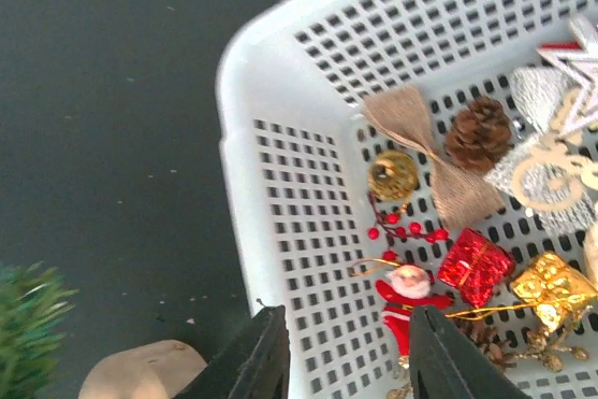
> Is the brown pine cone seen at (476, 141) more than 0.1 m wide, edge to edge?
No
> Which has the larger depth value, the burlap ribbon seen at (397, 111) or the basket?
The burlap ribbon
